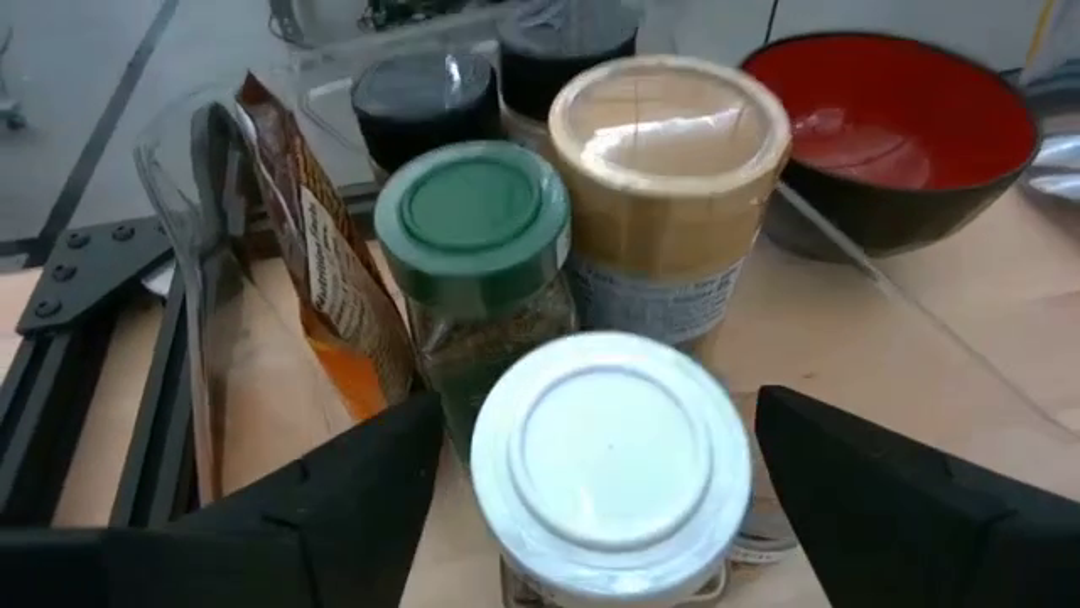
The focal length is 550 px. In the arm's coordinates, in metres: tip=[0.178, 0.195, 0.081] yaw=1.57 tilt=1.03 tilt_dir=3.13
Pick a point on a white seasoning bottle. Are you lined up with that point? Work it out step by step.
White seasoning bottle: pixel (613, 443)
Spot straight below the gripper: (595, 405)
Error right in the picture ≈ 0.001 m
Error up in the picture ≈ -0.016 m
Picture right, in the arm's axes = (cos(yaw), sin(yaw)) = (cos(1.57), sin(1.57)) = (0.001, 1.000)
Picture up, in the arm's axes = (-sin(yaw), cos(yaw)) = (-1.000, 0.001)
Move = error right × picture right + error up × picture up = 0.001 × (0.001, 1.000) + (-0.016) × (-1.000, 0.001) = (0.016, 0.001) m
New position = tip + move = (0.178, 0.195) + (0.016, 0.001) = (0.194, 0.196) m
Distance to move = √(0.016² + 0.001²) = 0.016 m
Lined up (within 0.02 m)? 0.016 < 0.02, so yes
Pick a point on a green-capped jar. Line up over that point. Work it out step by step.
Green-capped jar: pixel (471, 211)
Spot straight below the gripper: (595, 405)
Error right in the picture ≈ -0.026 m
Error up in the picture ≈ 0.036 m
Picture right, in the arm's axes = (cos(yaw), sin(yaw)) = (cos(1.57), sin(1.57)) = (0.001, 1.000)
Picture up, in the arm's axes = (-sin(yaw), cos(yaw)) = (-1.000, 0.001)
Move = error right × picture right + error up × picture up = -0.026 × (0.001, 1.000) + 0.036 × (-1.000, 0.001) = (-0.036, -0.026) m
New position = tip + move = (0.178, 0.195) + (-0.036, -0.026) = (0.142, 0.169) m
Distance to move = √((-0.036)² + (-0.026)²) = 0.044 m
Lined up before moving (within 0.02 m)? 0.044 ≥ 0.02, so no
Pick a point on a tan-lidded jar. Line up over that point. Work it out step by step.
Tan-lidded jar: pixel (672, 129)
Spot straight below the gripper: (595, 405)
Error right in the picture ≈ 0.020 m
Error up in the picture ≈ 0.060 m
Picture right, in the arm's axes = (cos(yaw), sin(yaw)) = (cos(1.57), sin(1.57)) = (0.001, 1.000)
Picture up, in the arm's axes = (-sin(yaw), cos(yaw)) = (-1.000, 0.001)
Move = error right × picture right + error up × picture up = 0.020 × (0.001, 1.000) + 0.060 × (-1.000, 0.001) = (-0.060, 0.020) m
New position = tip + move = (0.178, 0.195) + (-0.060, 0.020) = (0.118, 0.215) m
Distance to move = √((-0.060)² + 0.020²) = 0.063 m
Lined up before moving (within 0.02 m)? 0.063 ≥ 0.02, so no
